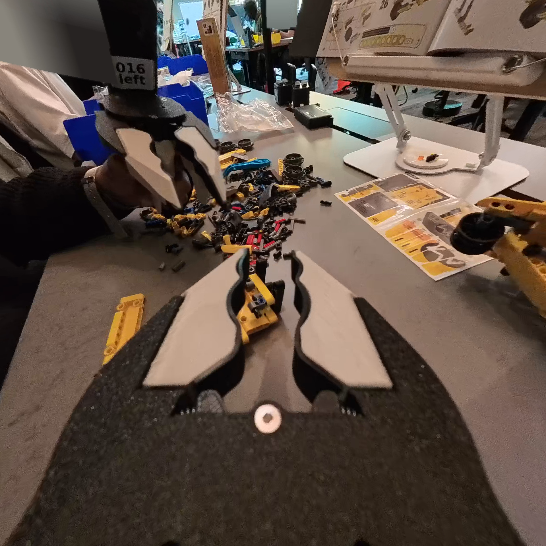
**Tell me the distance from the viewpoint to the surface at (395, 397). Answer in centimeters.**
approximately 6.0 centimeters

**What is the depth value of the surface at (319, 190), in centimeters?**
approximately 36.2 centimeters

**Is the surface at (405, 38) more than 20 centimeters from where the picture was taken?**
yes

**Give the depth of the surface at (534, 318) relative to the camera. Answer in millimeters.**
approximately 186 millimeters

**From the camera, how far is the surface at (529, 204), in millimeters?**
approximately 162 millimeters

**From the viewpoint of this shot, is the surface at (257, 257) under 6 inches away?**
no

